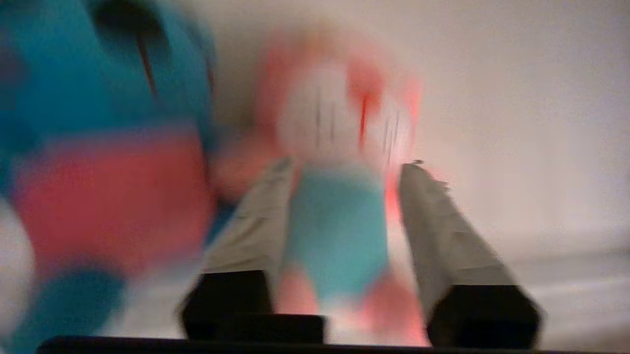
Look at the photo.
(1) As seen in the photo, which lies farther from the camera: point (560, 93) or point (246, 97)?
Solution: point (560, 93)
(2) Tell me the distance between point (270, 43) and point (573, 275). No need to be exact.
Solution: about 440 millimetres
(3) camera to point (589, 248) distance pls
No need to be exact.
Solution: about 398 millimetres
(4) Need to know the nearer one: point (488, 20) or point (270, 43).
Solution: point (270, 43)
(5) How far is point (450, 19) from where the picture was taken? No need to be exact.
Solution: about 376 millimetres
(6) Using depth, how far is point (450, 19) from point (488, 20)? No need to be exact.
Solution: about 68 millimetres
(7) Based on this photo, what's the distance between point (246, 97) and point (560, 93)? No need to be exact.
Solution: about 428 millimetres
